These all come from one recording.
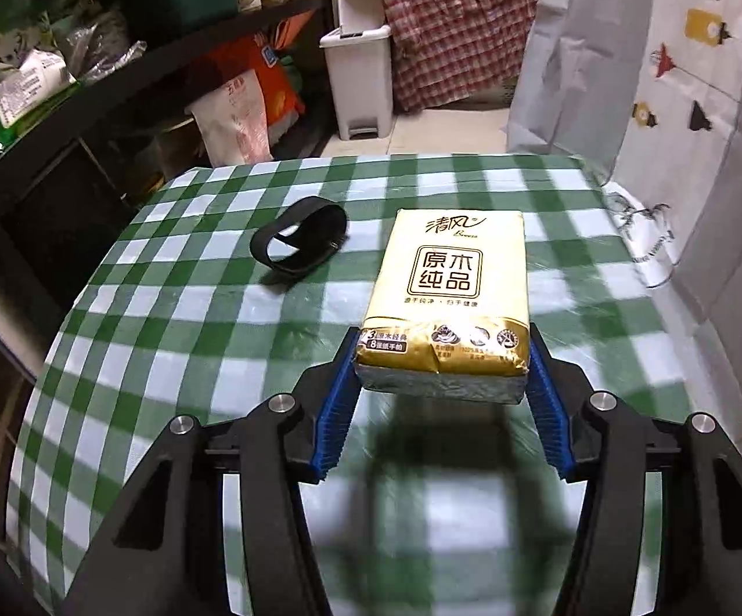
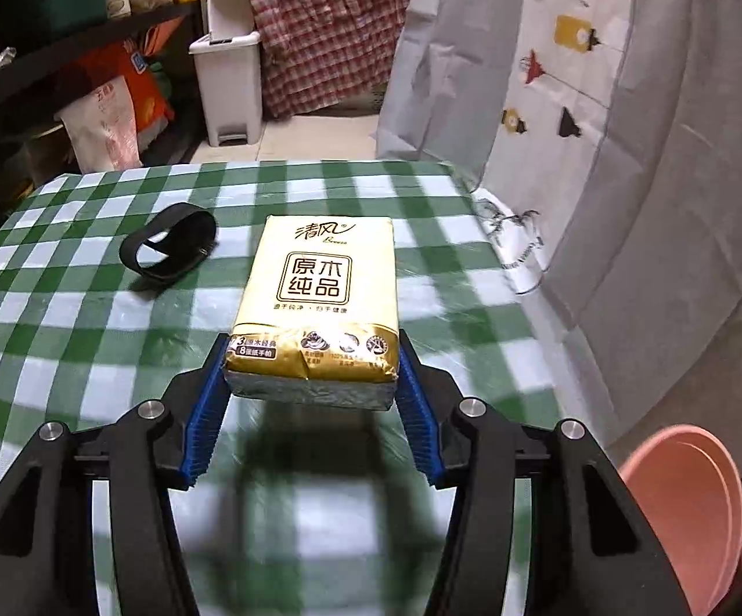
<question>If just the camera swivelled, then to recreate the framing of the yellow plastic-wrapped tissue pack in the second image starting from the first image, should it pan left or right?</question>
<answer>Right</answer>
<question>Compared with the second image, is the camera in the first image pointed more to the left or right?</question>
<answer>Left</answer>
